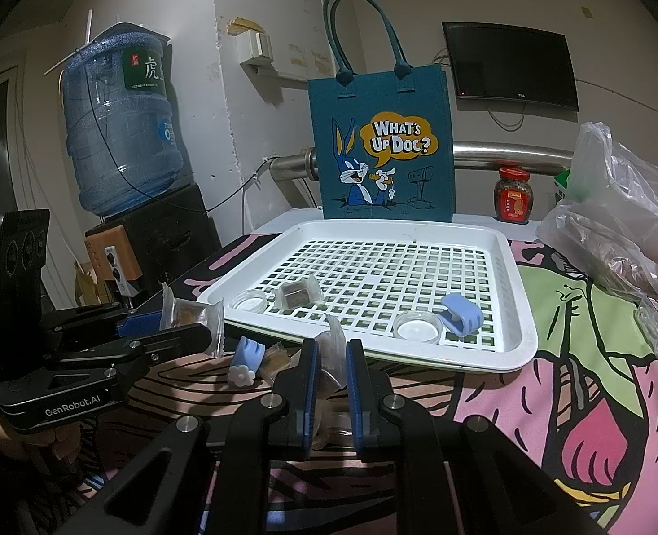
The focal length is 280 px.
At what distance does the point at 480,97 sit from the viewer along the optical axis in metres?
1.088

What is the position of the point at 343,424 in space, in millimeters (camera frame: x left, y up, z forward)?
(-8, -91, 142)

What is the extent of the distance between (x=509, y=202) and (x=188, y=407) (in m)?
0.557

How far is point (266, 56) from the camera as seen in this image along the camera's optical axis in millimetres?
494

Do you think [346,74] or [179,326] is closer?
[179,326]

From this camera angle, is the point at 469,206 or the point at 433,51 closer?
the point at 433,51

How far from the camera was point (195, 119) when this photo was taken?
0.522 m

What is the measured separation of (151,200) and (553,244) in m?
0.702

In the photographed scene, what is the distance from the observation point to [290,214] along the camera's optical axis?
0.656m

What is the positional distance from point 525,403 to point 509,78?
1.568 m

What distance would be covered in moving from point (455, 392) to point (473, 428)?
0.123 m

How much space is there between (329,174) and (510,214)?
1.172ft

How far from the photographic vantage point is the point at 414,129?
0.419m

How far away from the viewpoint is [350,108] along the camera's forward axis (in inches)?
17.61

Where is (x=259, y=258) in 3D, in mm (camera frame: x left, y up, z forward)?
(90, 12, 350)

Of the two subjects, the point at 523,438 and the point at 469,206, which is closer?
the point at 523,438

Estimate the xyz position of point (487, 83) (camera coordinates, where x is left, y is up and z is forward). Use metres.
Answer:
(-0.823, 0.970, 1.030)

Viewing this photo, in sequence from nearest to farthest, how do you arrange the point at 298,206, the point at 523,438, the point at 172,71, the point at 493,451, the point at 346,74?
the point at 493,451 < the point at 523,438 < the point at 346,74 < the point at 172,71 < the point at 298,206

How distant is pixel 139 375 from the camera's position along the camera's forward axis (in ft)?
0.358

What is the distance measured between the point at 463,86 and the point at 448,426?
1595mm

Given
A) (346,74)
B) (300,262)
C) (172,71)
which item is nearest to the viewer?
(300,262)

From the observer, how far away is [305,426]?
69 millimetres

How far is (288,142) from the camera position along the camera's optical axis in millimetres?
703
